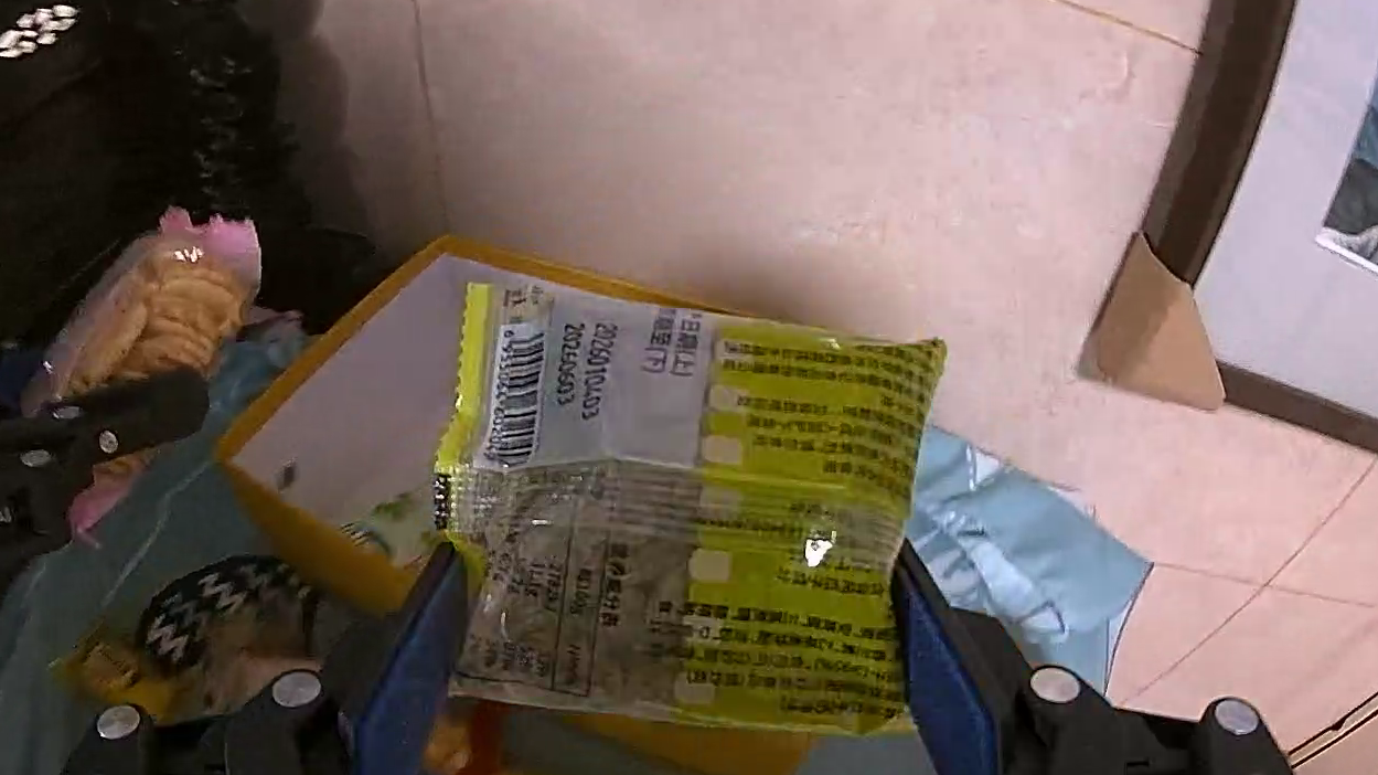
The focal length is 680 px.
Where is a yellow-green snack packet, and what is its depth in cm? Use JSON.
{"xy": [676, 499], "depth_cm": 10.6}
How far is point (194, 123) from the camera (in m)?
0.399
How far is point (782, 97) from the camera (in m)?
0.359
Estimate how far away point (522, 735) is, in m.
0.319
